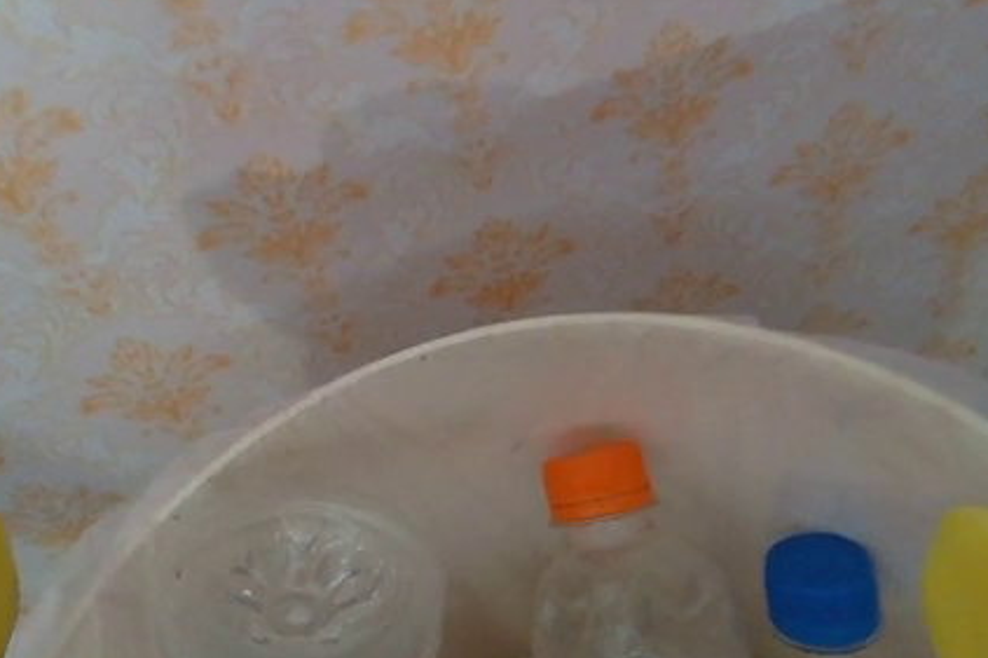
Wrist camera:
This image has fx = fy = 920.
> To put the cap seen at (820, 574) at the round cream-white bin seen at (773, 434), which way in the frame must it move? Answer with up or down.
up
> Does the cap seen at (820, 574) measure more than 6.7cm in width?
no
